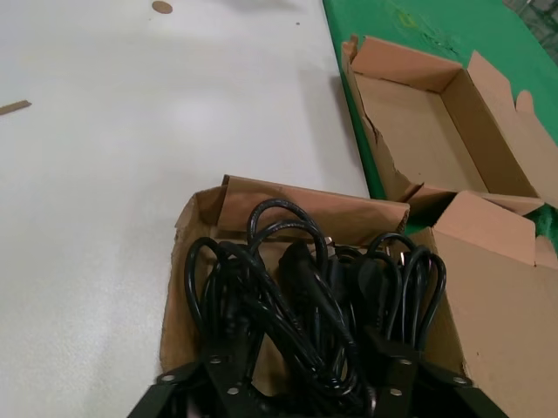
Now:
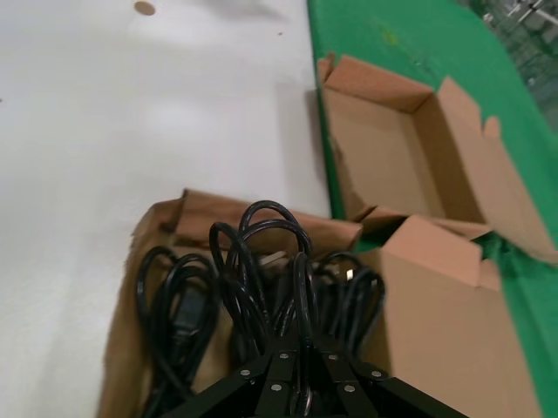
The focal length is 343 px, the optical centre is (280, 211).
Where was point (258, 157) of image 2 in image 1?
[290, 145]
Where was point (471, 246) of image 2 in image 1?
[525, 222]
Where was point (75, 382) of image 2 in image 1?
[129, 385]
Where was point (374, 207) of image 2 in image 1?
[420, 185]
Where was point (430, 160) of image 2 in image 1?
[465, 138]
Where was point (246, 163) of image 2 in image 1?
[279, 151]
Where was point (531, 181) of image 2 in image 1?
out of view
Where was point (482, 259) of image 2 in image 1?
[536, 236]
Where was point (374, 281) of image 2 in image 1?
[430, 262]
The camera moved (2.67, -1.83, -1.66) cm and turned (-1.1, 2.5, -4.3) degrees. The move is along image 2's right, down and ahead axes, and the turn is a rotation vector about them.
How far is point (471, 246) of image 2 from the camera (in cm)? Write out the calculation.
Same point in image 1: (525, 222)
Lens distortion: small
Corrected for the turn = (525, 222) rotated by (1.1, -2.5, 4.3) degrees = (502, 232)
Shift in x = 502 - 471 = 31 px
Pixels from centre = 502 - 280 = 222 px
Depth = (focal length * move right - pixels from centre * move ahead) / shift = (343 * 2.67 - 222 * (-1.66)) / 31 = (915.81 - (-368.52)) / 31 = 1284.33 / 31 = 41.4 cm
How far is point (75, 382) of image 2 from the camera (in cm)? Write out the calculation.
Same point in image 1: (129, 385)
Lens distortion: small
Corrected for the turn = (129, 385) rotated by (1.1, -2.5, 4.3) degrees = (100, 368)
Shift in x = 100 - 75 = 25 px
Pixels from centre = 100 - 280 = -180 px
Depth = (focal length * move right - pixels from centre * move ahead) / shift = (343 * 2.67 - (-180) * (-1.66)) / 25 = (915.81 - 298.8) / 25 = 617.01 / 25 = 24.7 cm
